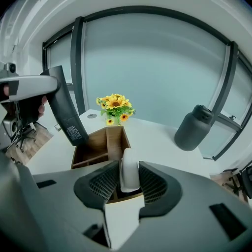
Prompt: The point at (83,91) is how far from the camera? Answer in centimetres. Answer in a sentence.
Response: That's 88.9cm.

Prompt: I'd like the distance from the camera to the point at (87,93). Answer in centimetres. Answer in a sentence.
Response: That's 89.8cm.

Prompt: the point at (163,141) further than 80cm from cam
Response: No

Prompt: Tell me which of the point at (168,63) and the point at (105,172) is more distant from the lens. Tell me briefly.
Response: The point at (168,63).

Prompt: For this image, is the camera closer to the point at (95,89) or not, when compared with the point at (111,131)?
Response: No

